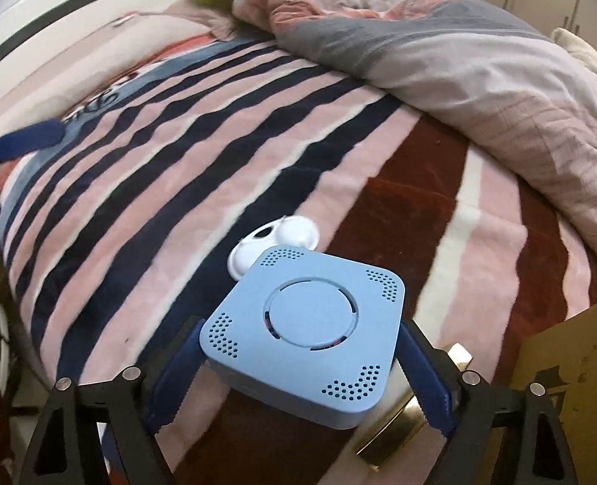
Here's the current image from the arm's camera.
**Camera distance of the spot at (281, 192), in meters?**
About 0.204 m

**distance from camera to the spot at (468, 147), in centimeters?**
About 26.7 cm

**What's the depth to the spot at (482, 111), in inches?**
About 8.9 in

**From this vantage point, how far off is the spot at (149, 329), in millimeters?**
About 149 mm

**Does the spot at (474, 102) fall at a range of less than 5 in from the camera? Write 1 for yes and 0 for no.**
0

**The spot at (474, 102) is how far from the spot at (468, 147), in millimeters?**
About 61 mm

